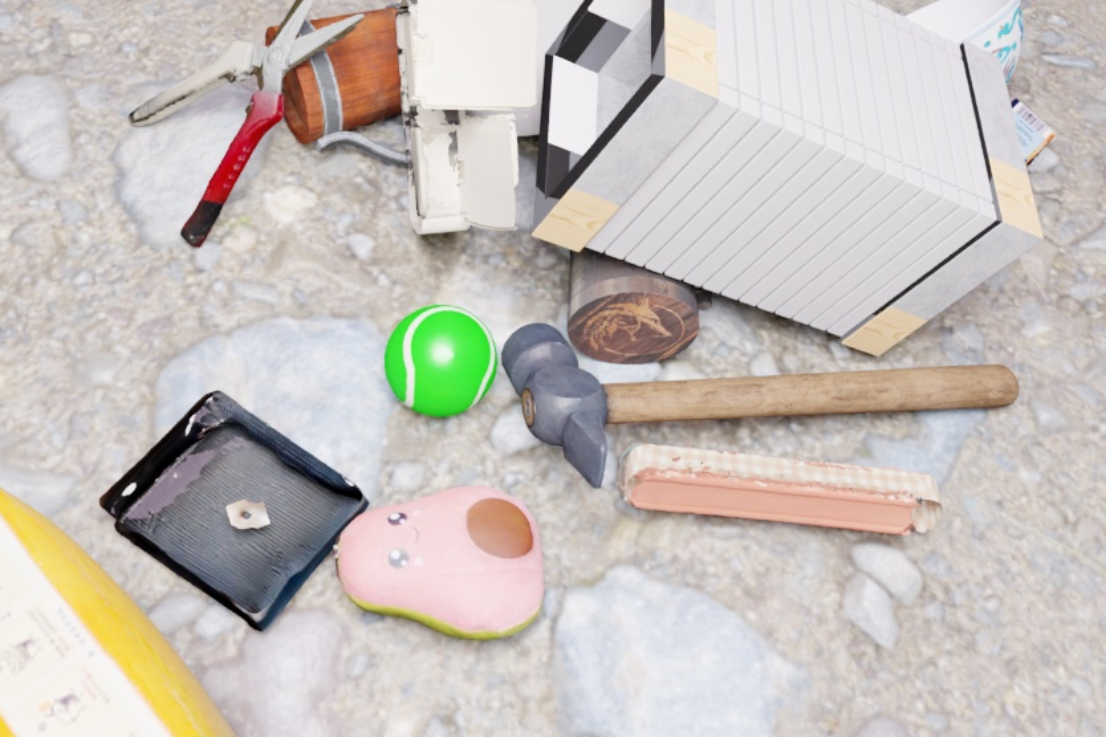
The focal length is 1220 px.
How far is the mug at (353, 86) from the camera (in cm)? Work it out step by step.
Edge pixels: (396, 6), (396, 165)
True size ≈ 10.8 cm
Size in pixels = 165 - 6 = 159 px
Depth = focal length × true size / size in pixels = 1220 × 10.8 / 159 = 82.9 cm
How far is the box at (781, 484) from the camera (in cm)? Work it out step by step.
Edge pixels: (622, 473), (939, 506)
True size ≈ 18.5 cm
Size in pixels = √((939 - 622)² + (506 - 473)²) = 319 px
Depth = focal length × true size / size in pixels = 1220 × 18.5 / 319 = 70.8 cm
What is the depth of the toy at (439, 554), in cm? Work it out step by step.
Edge pixels: (336, 562), (543, 562)
True size ≈ 11.0 cm
Size in pixels = 543 - 336 = 207 px
Depth = focal length × true size / size in pixels = 1220 × 11.0 / 207 = 64.8 cm
